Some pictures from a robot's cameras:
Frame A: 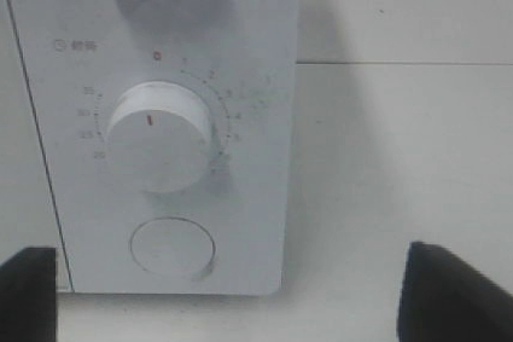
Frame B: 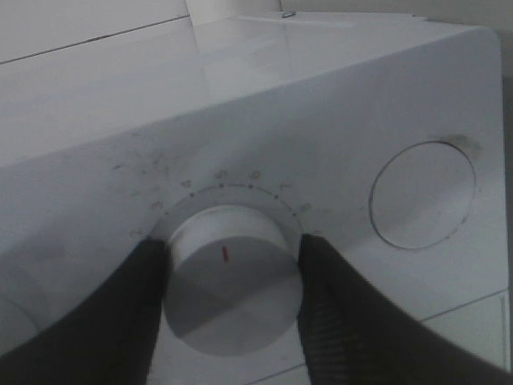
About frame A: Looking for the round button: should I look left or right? left
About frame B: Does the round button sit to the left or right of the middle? right
